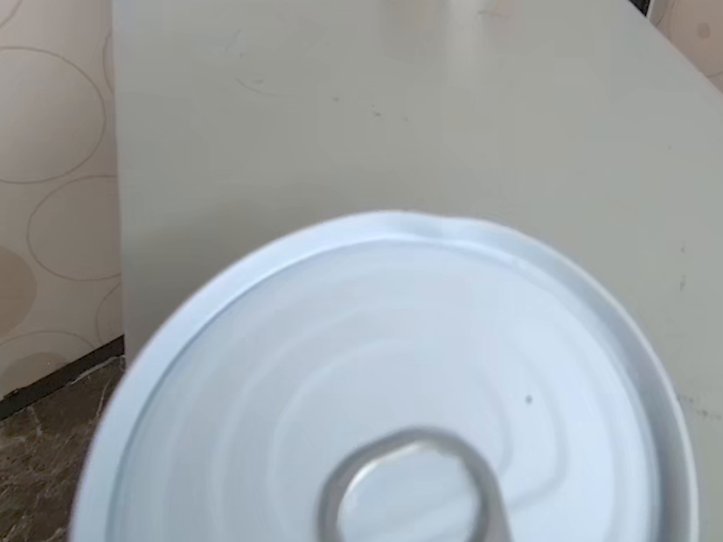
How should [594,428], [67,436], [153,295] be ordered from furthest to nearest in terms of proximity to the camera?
[67,436]
[153,295]
[594,428]

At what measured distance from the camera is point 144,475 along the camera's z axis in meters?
0.08

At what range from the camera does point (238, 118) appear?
219 millimetres

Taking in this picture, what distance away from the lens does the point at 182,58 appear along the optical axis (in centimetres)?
24.5

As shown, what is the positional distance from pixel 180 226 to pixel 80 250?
1.382 feet

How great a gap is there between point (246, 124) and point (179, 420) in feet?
0.49

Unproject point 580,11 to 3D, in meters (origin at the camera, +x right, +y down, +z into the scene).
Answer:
(0.093, -0.102, 0.236)

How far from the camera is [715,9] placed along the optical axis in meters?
0.63

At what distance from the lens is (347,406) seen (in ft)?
0.27

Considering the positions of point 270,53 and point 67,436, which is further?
point 67,436

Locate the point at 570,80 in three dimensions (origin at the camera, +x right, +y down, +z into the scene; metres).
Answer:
(0.079, -0.067, 0.210)

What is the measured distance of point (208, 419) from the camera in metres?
0.08

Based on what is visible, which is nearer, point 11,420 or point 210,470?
point 210,470

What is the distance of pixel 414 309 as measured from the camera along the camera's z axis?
0.295 feet

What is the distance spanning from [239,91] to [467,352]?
0.17 metres

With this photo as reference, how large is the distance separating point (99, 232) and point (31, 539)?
23.7 cm

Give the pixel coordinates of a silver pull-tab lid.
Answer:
(385, 494)

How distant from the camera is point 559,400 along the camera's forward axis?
8.0cm
